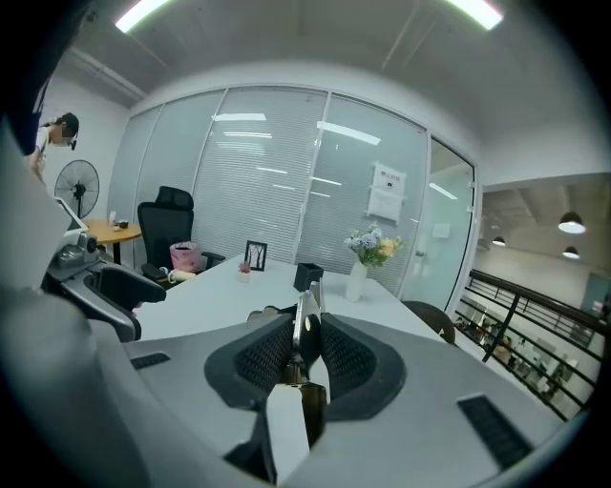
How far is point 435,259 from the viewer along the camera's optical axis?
4.251 feet

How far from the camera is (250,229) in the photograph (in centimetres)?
117.1

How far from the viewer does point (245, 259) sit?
728mm

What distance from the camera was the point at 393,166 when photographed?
1.103m

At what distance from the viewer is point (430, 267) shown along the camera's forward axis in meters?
1.306

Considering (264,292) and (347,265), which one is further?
(347,265)

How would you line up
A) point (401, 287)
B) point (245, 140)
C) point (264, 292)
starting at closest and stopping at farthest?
point (264, 292) → point (245, 140) → point (401, 287)

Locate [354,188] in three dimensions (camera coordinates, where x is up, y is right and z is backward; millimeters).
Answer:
(469, 398, -1132)

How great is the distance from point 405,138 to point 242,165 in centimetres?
155.1

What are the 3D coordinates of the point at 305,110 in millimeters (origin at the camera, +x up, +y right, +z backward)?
(1212, -18, -1025)

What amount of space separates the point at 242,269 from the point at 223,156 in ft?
3.708

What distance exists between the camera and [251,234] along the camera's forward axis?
1177 millimetres

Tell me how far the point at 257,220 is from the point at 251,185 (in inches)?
12.01

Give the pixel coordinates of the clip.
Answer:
(304, 329)

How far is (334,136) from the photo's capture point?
1.067m

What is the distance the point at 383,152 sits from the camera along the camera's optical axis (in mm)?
1087

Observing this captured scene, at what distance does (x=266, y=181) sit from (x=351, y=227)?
804 mm

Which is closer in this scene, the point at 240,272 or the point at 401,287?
the point at 240,272
